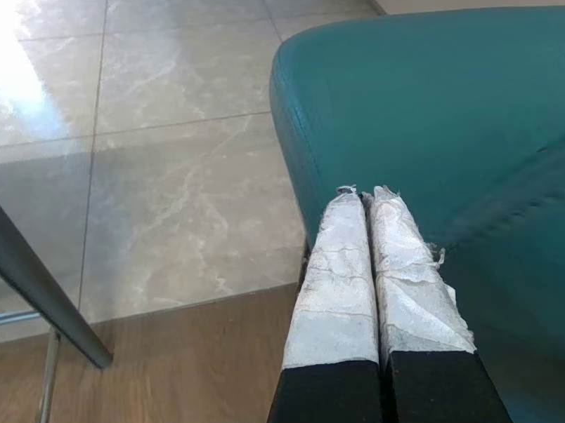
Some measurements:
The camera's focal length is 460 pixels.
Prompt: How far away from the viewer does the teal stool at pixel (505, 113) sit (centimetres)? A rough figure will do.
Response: about 31 cm

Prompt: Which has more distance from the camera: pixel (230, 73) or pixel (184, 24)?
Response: pixel (184, 24)

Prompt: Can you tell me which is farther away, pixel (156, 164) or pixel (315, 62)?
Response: pixel (156, 164)

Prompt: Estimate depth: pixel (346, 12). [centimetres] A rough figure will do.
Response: about 174 cm

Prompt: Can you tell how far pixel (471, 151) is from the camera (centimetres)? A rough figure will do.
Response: about 29 cm

